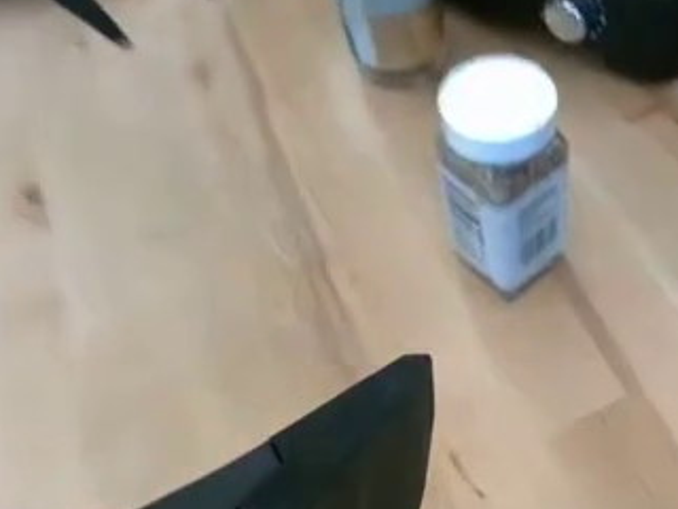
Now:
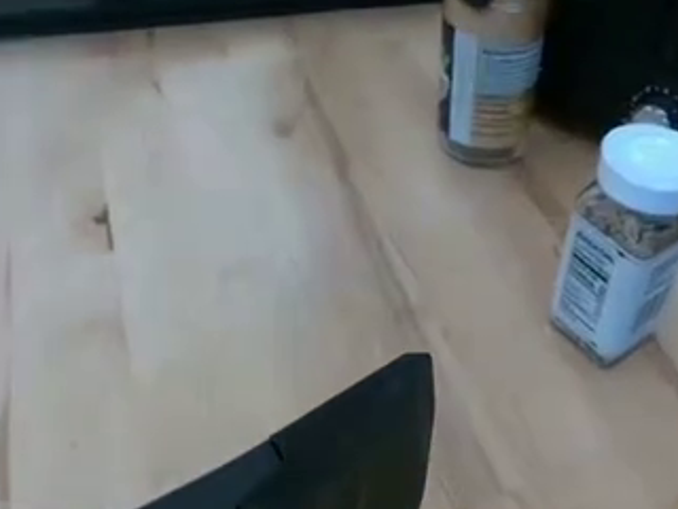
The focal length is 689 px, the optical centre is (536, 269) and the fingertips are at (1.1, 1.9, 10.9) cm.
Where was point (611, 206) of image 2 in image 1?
[460, 159]
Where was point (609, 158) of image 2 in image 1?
[446, 113]
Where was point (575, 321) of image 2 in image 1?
[470, 256]
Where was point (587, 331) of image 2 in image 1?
[483, 267]
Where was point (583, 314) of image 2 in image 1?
[473, 252]
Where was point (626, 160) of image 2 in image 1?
[461, 116]
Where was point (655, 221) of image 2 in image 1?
[507, 168]
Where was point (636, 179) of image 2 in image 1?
[475, 134]
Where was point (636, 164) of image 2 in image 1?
[472, 120]
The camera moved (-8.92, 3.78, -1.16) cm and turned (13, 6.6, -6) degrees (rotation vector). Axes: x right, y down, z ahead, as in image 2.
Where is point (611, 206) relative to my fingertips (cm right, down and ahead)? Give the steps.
In image 1: (460, 159)
Lens distortion: small
Corrected for the turn = (460, 159) rotated by (-13, -6.6, 6) degrees = (383, 304)
Parallax in x = 383 − 611 = -228 px
Pixels from centre = 383 − 536 = -153 px
Depth = (focal length × move right − pixels from centre × move ahead) / parallax = (689 × (-8.92) − (-153) × (-1.16)) / (-228) = (-6145.88 − 177.48) / (-228) = -6323.36 / (-228) = 27.7 cm
Right of the camera = (x − centre x) × depth / focal length = (611 − 536) × 27.7 / 689 = 3.0 cm
Down from the camera = (y − centre y) × depth / focal length = (206 − 269) × 27.7 / 689 = -2.5 cm
Offset = (right, down, depth) − fingertips = (3.0, -2.5, 27.7) − (1.1, 1.9, 10.9) = (1.9, -4.4, 16.8) cm
Would closing now pinch that exact spot? no
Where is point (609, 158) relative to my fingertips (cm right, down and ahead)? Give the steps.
In image 1: (446, 113)
Lens distortion: small
Corrected for the turn = (446, 113) rotated by (-13, -6.6, 6) degrees = (376, 258)
Parallax in x = 376 − 609 = -233 px
Pixels from centre = 376 − 536 = -160 px
Depth = (focal length × move right − pixels from centre × move ahead) / parallax = (689 × (-8.92) − (-160) × (-1.16)) / (-233) = (-6145.88 − 185.6) / (-233) = -6331.48 / (-233) = 27.2 cm
Right of the camera = (x − centre x) × depth / focal length = (609 − 536) × 27.2 / 689 = 2.9 cm
Down from the camera = (y − centre y) × depth / focal length = (158 − 269) × 27.2 / 689 = -4.4 cm
Offset = (right, down, depth) − fingertips = (2.9, -4.4, 27.2) − (1.1, 1.9, 10.9) = (1.8, -6.3, 16.3) cm
Would closing now pinch that exact spot? no
